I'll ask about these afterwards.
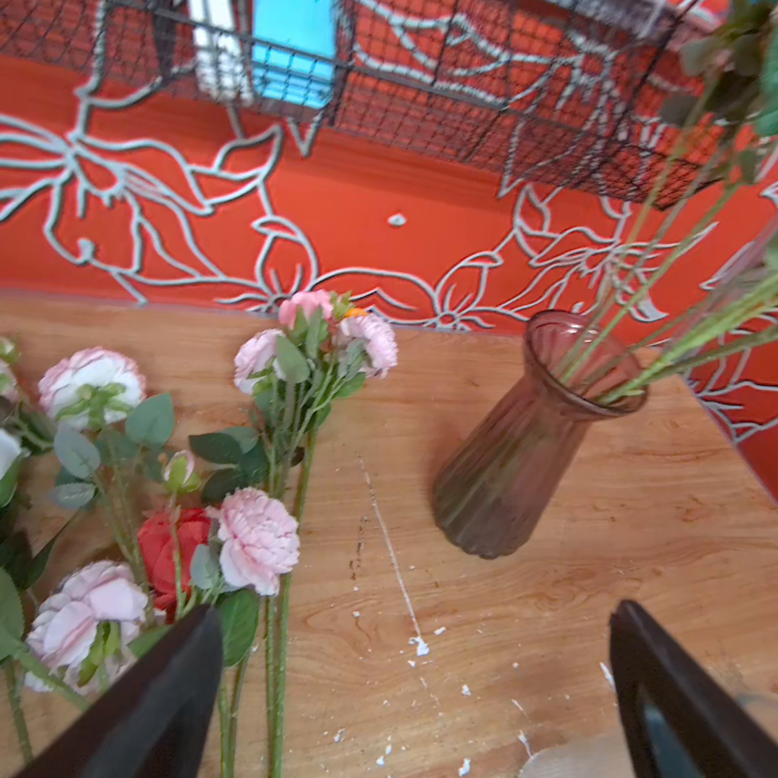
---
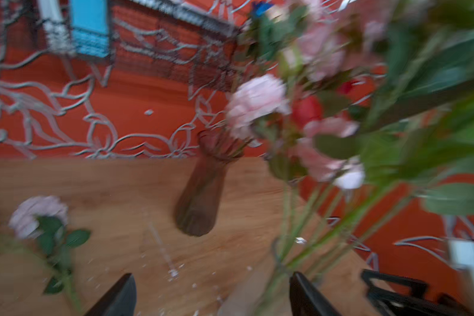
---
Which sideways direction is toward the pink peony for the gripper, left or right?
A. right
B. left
B.
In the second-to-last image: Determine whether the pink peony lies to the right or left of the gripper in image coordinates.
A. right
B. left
B.
